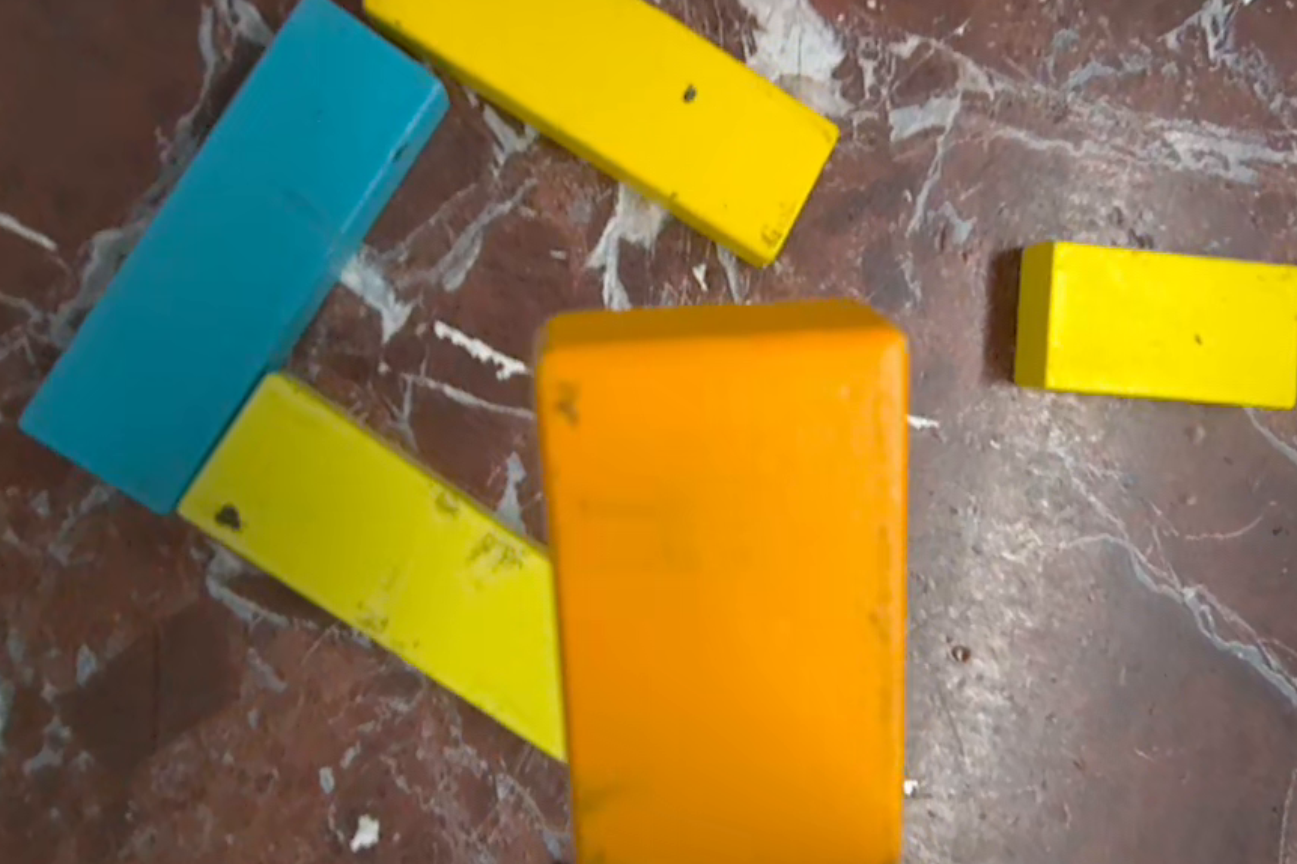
| camera-nearest of the orange block at (x=732, y=587) and the blue block at (x=235, y=256) | orange block |
| the blue block at (x=235, y=256) estimated length (inches) | 4 |
